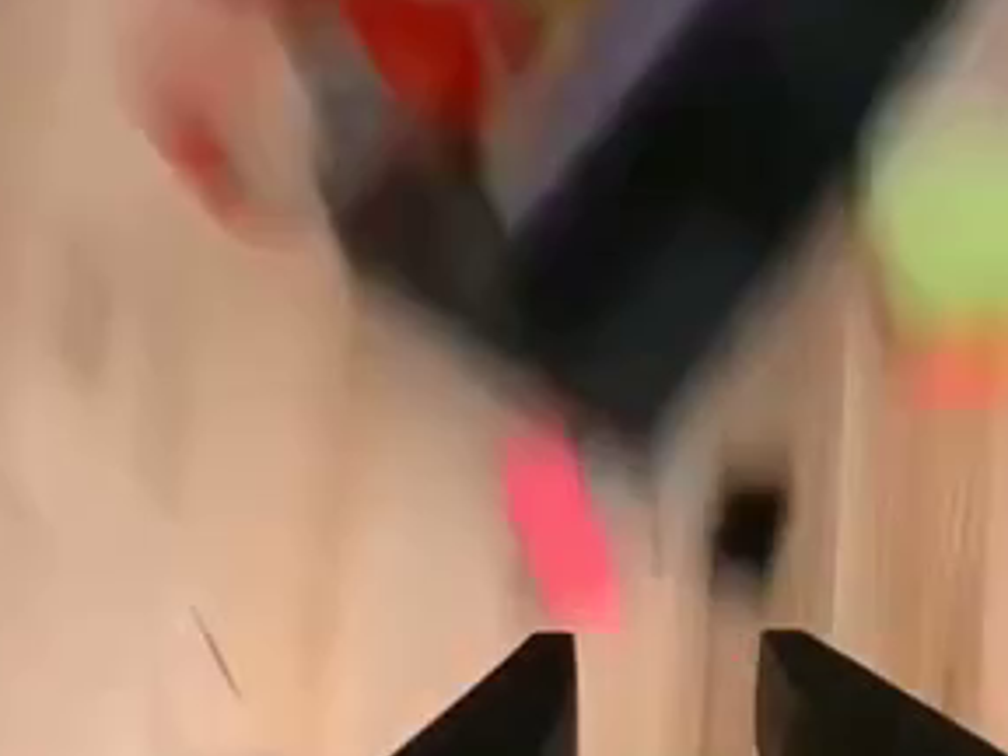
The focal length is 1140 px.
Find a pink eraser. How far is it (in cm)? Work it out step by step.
Position in the image: (544, 481)
Endpoints: (526, 435), (592, 623)
Size in pixels = √((592 - 526)² + (623 - 435)²) = 199 px
Actual size ≈ 5.6 cm
Distance = focal length × actual size / size in pixels = 1140 × 5.6 / 199 = 32.1 cm
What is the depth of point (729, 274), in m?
0.337
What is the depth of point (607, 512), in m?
0.318
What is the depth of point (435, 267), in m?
0.312
